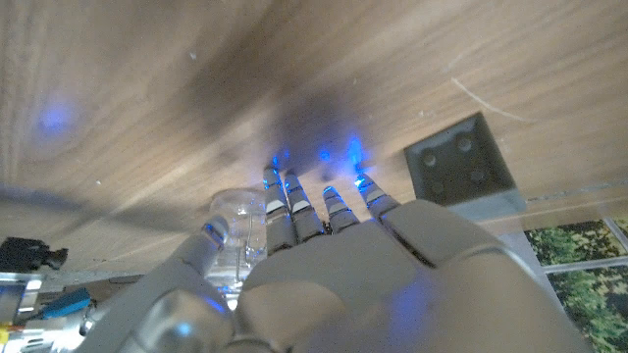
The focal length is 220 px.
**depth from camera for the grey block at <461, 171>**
Approx. 14 centimeters

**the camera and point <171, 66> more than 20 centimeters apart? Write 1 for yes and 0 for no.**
0

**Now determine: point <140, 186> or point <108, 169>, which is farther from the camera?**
Point <140, 186>

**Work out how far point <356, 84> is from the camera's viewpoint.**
Approx. 12 centimeters

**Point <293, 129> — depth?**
Approx. 15 centimeters

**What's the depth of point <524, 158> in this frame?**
Approx. 20 centimeters

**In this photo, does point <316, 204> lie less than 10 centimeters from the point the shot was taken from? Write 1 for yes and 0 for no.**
0

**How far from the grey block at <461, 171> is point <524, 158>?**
Approx. 12 centimeters

